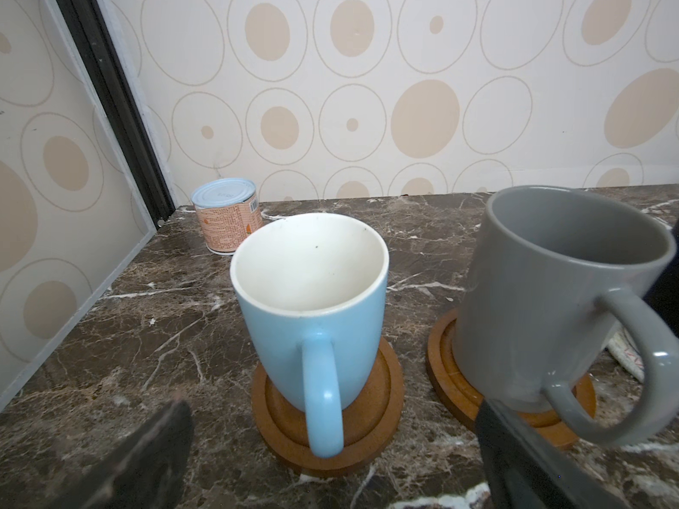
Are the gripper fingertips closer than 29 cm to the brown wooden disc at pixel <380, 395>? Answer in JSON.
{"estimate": true}
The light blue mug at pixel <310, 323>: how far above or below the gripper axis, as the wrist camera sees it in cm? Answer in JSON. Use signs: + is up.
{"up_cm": 0.8}
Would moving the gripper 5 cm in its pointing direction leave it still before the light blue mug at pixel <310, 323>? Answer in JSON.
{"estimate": false}
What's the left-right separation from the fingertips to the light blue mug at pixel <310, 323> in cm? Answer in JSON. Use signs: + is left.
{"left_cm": 1.0}
